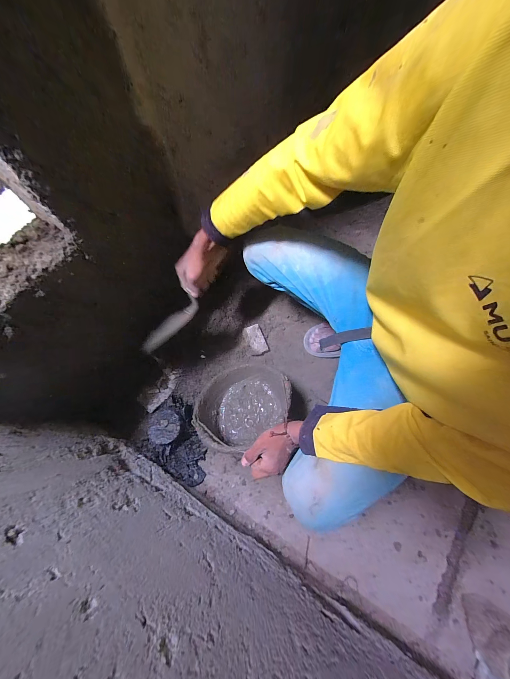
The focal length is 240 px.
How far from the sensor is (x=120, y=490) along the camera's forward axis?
0.455 metres

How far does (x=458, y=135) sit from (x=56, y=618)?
1.750 ft

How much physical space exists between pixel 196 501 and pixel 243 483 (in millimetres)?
139

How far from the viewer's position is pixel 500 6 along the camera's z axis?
14.3 cm

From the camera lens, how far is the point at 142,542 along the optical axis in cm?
36.5

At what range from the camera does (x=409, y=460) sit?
31.6 cm

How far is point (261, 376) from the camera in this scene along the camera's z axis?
2.225 feet

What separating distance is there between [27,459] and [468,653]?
1.014 meters

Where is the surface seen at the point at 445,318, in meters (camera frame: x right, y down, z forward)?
(0.228, -0.025, 0.288)

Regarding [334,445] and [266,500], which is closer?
[334,445]

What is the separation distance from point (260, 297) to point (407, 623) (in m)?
0.956

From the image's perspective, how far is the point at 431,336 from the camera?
0.314 m

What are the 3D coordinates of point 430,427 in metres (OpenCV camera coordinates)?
(0.231, 0.116, 0.316)

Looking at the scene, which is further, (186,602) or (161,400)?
(161,400)

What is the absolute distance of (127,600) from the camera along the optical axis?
27.3cm

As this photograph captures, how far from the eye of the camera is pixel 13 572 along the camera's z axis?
0.756 feet

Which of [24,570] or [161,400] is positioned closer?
[24,570]

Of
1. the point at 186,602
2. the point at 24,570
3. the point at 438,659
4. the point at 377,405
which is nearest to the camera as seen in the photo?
the point at 24,570

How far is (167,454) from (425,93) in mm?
794

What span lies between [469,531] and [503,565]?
0.096 m

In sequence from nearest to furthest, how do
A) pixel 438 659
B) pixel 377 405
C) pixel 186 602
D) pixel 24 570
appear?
1. pixel 24 570
2. pixel 186 602
3. pixel 377 405
4. pixel 438 659

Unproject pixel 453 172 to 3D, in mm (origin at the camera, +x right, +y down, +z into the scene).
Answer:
(166, -139, 200)

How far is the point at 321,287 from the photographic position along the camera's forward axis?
0.515m
